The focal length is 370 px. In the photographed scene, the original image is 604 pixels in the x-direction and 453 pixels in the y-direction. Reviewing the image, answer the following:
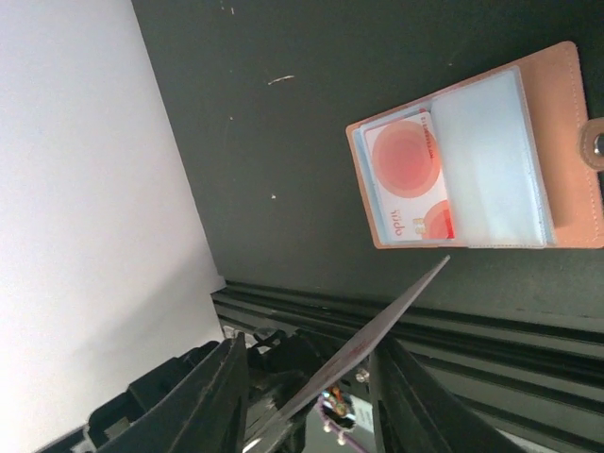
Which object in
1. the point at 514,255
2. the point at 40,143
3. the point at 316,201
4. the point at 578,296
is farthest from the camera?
the point at 40,143

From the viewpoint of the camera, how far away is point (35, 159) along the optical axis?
561 mm

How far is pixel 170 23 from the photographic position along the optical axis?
0.503 metres

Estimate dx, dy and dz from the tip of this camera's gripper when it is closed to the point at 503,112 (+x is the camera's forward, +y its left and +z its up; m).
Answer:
(0.101, -0.108, 0.095)

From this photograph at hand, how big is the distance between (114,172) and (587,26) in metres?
0.634

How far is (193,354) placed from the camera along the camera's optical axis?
0.632 feet

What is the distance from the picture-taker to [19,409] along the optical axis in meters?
0.535

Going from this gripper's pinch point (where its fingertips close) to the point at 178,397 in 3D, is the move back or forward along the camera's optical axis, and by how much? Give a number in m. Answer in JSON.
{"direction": "back", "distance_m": 0.032}

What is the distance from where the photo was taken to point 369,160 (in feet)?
0.927

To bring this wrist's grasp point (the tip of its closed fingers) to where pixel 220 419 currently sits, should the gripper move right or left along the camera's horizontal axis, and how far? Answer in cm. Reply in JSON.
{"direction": "left", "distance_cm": 1.8}

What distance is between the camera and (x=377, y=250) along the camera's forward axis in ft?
1.055

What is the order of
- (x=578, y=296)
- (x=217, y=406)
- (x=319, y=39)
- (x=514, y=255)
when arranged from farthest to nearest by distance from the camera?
(x=319, y=39) > (x=514, y=255) > (x=578, y=296) > (x=217, y=406)

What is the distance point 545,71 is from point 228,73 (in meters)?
0.333

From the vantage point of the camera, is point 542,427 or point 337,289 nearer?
point 542,427

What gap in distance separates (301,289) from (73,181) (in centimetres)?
42.0

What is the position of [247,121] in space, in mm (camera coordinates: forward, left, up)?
(424, 58, 122)

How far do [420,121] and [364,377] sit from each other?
0.259 meters

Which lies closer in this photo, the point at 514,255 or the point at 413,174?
the point at 514,255

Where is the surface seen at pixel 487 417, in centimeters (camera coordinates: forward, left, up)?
(28.0, -14.5, -14.6)

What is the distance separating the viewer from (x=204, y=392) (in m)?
0.066

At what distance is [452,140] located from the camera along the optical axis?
225 millimetres

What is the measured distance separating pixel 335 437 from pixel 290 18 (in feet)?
1.608

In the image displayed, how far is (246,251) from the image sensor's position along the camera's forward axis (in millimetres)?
530

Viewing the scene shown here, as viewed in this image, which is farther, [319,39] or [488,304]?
[319,39]

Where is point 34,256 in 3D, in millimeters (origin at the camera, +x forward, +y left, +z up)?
(554, 400, -43)

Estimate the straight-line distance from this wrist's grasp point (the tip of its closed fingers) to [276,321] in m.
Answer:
0.408

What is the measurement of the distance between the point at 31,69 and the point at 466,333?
0.692m
